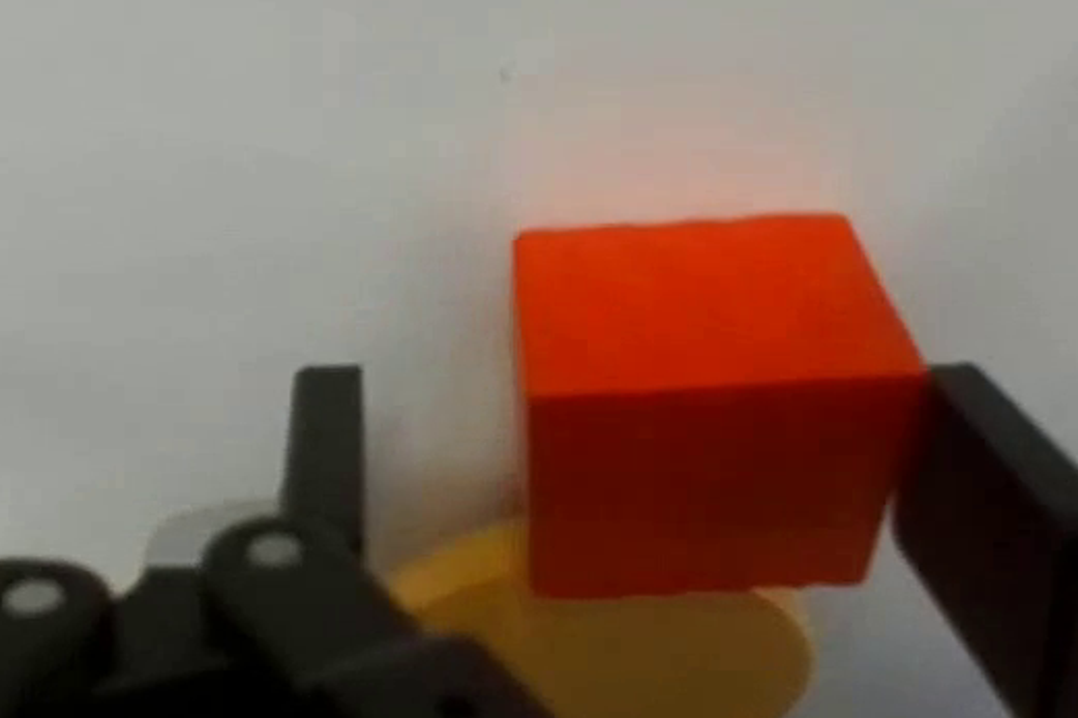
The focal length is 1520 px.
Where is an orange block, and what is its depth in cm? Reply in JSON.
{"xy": [719, 404], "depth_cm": 15.5}
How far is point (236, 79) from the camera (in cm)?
16.1
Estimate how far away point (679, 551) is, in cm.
17.2
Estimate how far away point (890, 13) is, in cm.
15.5
